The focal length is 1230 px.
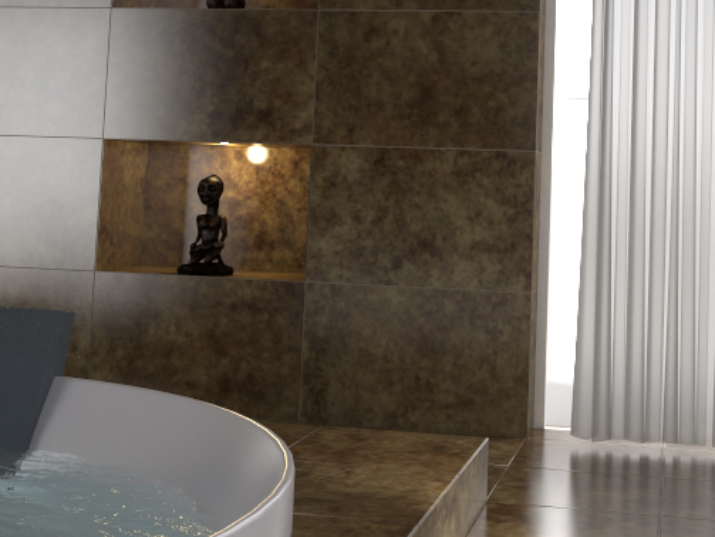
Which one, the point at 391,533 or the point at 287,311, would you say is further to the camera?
the point at 287,311

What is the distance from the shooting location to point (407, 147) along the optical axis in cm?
317

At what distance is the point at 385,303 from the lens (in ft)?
10.5

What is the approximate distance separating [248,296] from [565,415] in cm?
100

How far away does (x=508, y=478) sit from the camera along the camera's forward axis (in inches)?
106

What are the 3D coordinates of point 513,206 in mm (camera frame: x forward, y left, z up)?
(3104, -396, 157)

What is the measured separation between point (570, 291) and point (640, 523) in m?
3.24

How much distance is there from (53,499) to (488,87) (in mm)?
1547

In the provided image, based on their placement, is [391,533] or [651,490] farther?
[651,490]

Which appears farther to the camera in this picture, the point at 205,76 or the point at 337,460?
the point at 205,76

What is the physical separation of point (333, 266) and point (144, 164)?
2.48 feet

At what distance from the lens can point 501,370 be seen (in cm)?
313

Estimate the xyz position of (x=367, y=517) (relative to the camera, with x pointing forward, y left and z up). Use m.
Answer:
(1.86, -0.02, -0.35)

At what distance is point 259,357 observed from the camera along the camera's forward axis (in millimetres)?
3292

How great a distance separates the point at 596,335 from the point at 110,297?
4.26 feet

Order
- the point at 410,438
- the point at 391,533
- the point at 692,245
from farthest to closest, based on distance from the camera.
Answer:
the point at 692,245
the point at 410,438
the point at 391,533

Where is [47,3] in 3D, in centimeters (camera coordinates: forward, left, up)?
(340, 86, 73)

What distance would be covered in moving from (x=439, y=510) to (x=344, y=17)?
5.24 ft

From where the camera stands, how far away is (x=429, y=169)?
3152 mm

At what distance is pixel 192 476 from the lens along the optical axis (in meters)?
2.14

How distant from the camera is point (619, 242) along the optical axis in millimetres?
2994

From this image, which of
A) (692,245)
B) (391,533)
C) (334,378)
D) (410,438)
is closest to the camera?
(391,533)

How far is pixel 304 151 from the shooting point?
353 centimetres
